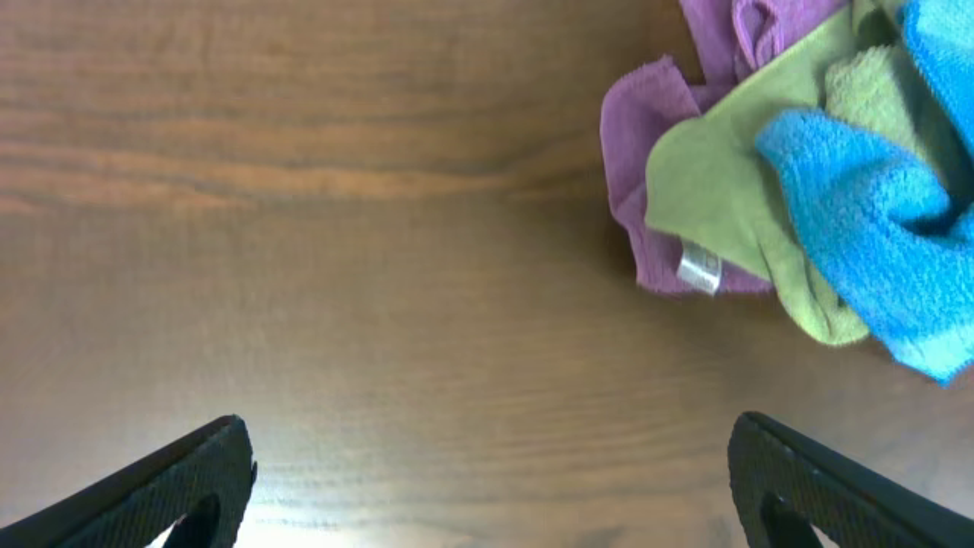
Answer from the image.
Sliding the purple cloth @ x=650, y=101 straight sideways out of the frame, which way is the longer trip, left or right? left
After flipping this image so left swaps with right, is the purple cloth @ x=650, y=101 on the right or left? left
